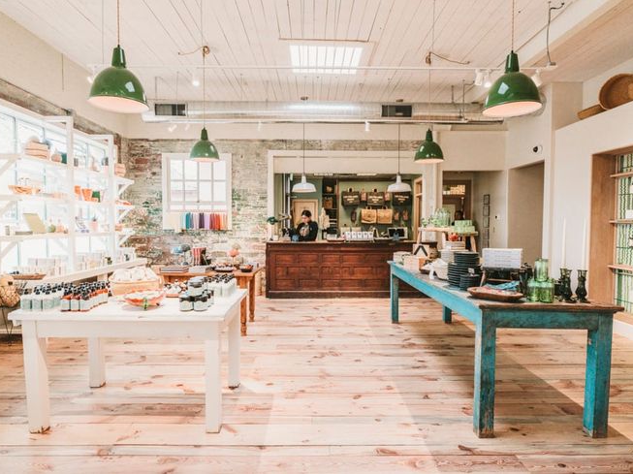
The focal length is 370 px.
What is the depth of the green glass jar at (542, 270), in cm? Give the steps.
Endpoints: (541, 258), (541, 281)
Actual size ≈ 17.8 cm
Size in the image = 281 - 258 = 23 px
Distance from the camera = focal length × actual size / size in the image = 370 × 17.8 / 23 = 286.3 cm
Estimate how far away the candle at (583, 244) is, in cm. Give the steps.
Endpoints: (586, 219), (581, 269)
Actual size ≈ 32.9 cm
Size in the image = √((586 - 581)² + (269 - 219)²) = 50 px
Distance from the camera = focal length × actual size / size in the image = 370 × 32.9 / 50 = 243.5 cm
